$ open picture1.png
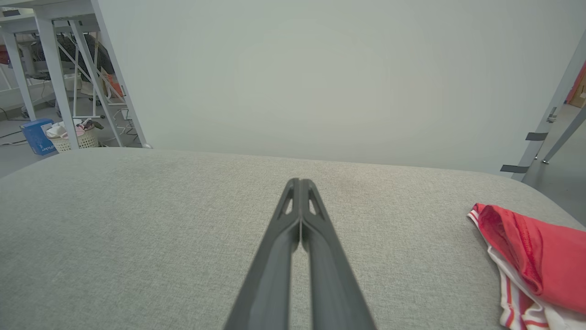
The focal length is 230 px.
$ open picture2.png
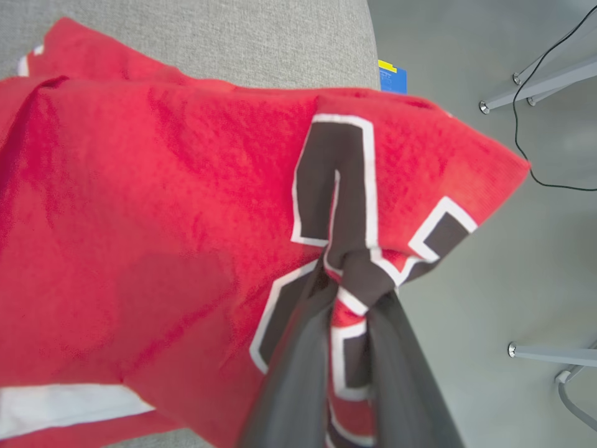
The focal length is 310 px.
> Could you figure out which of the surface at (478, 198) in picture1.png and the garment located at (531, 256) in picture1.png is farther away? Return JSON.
{"result": "surface at (478, 198) in picture1.png"}
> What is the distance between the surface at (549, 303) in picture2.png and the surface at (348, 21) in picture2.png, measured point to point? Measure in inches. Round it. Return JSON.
{"result_in": 45}
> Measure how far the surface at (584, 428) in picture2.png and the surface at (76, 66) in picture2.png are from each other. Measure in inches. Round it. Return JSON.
{"result_in": 63}
